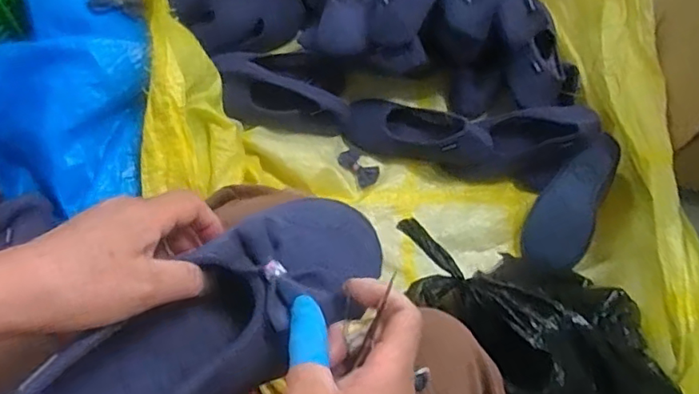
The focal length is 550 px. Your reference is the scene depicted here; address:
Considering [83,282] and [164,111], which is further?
[164,111]

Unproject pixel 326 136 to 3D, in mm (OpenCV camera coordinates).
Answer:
(-39, -104, 955)

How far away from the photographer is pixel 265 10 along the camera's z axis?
3.289 feet

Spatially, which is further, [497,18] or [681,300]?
[497,18]

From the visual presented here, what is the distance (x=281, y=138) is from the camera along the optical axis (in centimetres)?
94.8

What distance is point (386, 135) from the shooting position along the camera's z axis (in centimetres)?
91.8

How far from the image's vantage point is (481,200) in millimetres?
921

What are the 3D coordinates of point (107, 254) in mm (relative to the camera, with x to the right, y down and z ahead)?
(-129, 30, 294)

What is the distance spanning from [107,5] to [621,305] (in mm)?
846

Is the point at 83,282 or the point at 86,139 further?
the point at 86,139

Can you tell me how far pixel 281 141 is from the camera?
0.94 m

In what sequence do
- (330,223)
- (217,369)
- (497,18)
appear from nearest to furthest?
(217,369), (330,223), (497,18)

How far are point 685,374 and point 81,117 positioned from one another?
873mm

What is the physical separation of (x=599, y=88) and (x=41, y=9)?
3.086 feet

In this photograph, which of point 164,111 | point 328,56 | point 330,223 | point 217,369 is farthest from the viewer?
point 328,56

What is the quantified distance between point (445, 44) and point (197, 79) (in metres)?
0.40

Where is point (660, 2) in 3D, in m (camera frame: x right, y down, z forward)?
(0.564, -0.352, 1.003)

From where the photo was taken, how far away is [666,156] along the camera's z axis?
79.8 cm

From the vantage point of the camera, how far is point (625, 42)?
962mm

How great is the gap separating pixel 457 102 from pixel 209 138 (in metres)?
0.45

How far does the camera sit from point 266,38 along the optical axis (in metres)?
1.01

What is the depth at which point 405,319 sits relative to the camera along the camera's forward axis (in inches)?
11.87

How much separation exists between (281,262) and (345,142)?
644 millimetres
